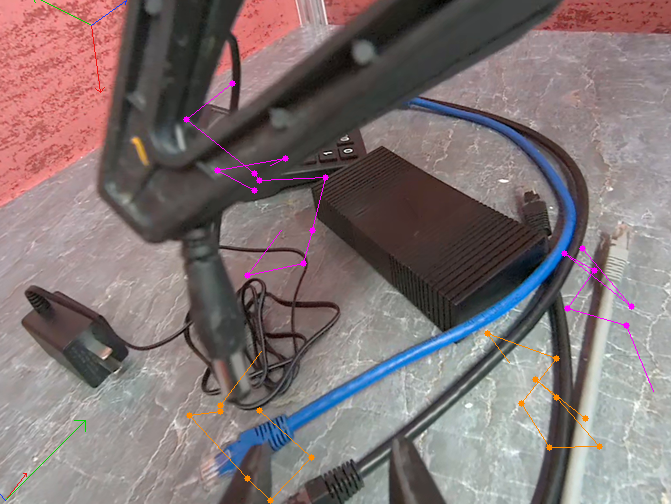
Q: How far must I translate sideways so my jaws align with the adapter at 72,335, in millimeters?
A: 138 millimeters left, more or less.
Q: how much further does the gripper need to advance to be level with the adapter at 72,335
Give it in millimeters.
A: Still 127 millimeters.
